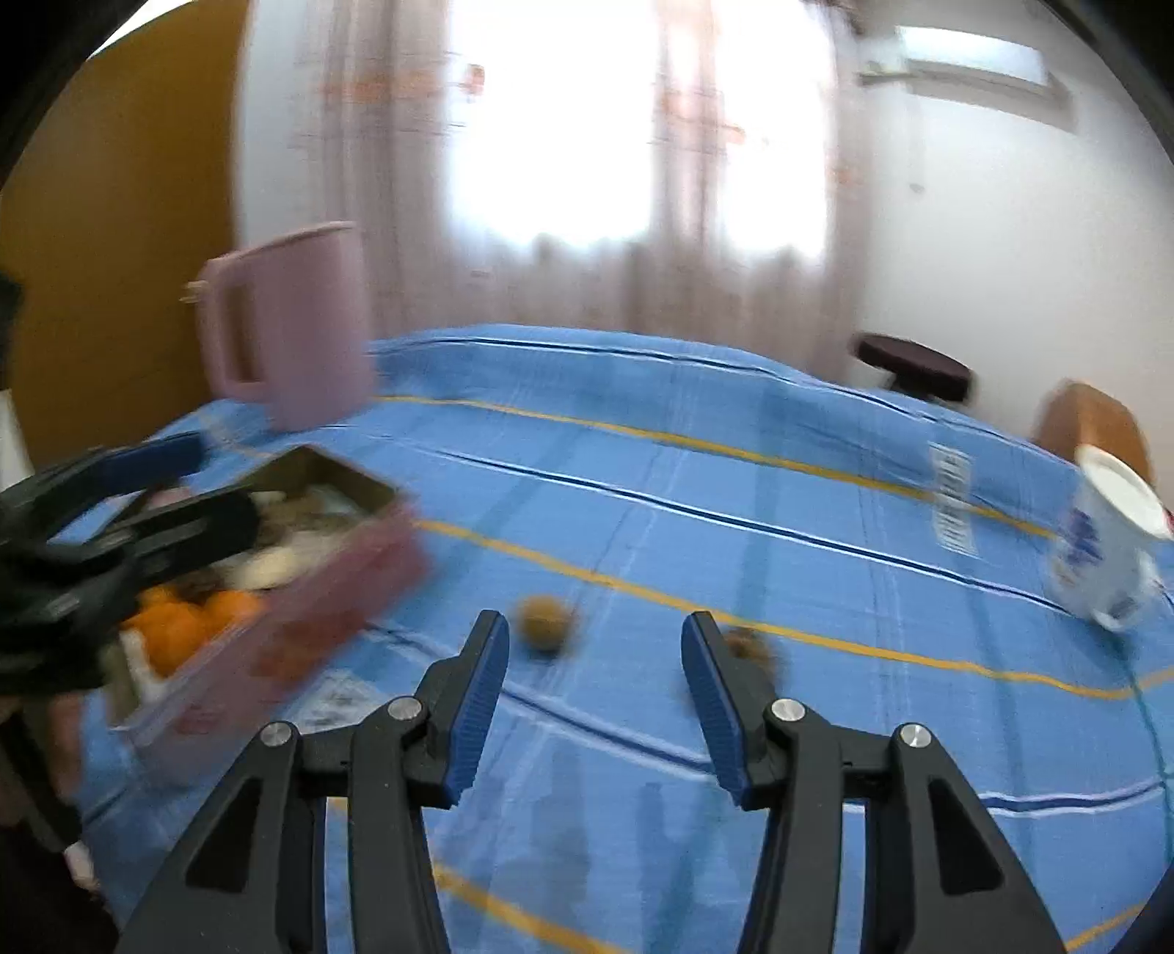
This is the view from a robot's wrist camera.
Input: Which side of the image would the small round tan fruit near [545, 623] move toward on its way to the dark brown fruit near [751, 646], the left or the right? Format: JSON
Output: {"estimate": "right"}
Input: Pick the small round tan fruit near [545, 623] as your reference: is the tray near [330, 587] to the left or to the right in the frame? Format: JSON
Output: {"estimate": "left"}
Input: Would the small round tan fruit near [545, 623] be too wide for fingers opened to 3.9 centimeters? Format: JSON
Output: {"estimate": false}
